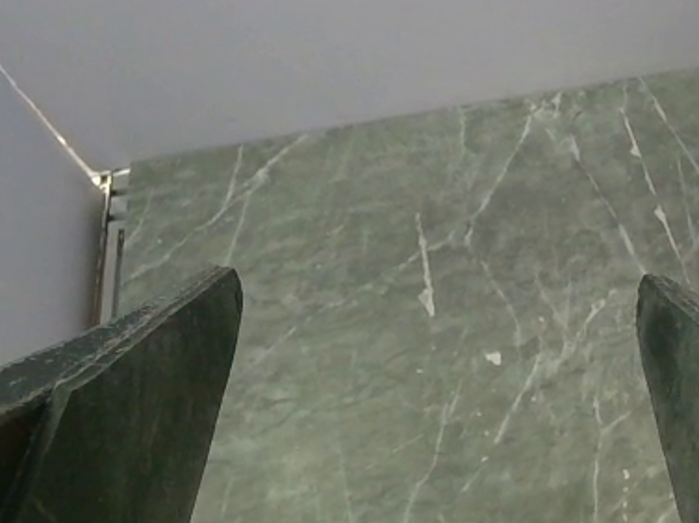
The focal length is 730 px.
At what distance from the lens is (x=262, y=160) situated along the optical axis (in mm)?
738

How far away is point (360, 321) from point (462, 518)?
0.593 feet

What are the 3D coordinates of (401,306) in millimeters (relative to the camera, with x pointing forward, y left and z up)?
(641, -47, -39)

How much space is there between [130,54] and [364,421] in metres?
0.367

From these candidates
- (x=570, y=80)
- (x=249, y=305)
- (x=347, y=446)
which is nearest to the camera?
(x=347, y=446)

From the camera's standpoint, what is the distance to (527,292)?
0.627 meters

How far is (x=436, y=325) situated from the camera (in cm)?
62.7

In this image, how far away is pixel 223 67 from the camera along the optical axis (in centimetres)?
65.9

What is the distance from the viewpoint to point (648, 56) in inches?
27.10

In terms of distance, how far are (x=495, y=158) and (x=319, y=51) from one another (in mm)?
197

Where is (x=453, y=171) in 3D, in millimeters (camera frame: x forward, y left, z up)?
(696, -101, 87)

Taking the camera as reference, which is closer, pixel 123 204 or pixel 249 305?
pixel 249 305

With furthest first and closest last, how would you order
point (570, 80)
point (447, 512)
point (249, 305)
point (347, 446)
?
1. point (570, 80)
2. point (249, 305)
3. point (347, 446)
4. point (447, 512)

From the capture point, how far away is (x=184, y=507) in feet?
0.422

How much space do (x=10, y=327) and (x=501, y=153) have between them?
1.459ft

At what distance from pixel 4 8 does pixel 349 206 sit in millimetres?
325

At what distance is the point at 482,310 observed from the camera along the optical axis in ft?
2.053

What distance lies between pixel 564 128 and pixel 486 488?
35.1 cm

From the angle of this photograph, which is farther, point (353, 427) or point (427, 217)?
point (427, 217)

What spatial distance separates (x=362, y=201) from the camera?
2.286 feet

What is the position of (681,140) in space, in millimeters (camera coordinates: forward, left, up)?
(670, -325, 118)

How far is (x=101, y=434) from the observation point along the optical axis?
9.8cm
